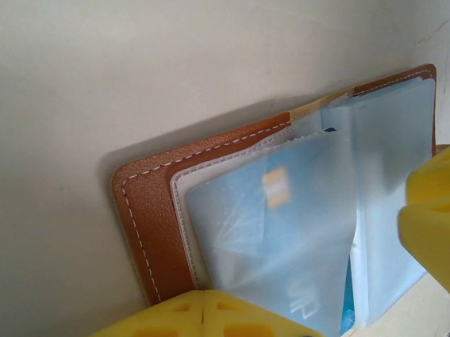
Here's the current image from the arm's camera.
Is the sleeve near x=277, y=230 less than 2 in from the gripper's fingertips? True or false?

true

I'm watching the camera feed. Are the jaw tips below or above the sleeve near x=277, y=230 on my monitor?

below

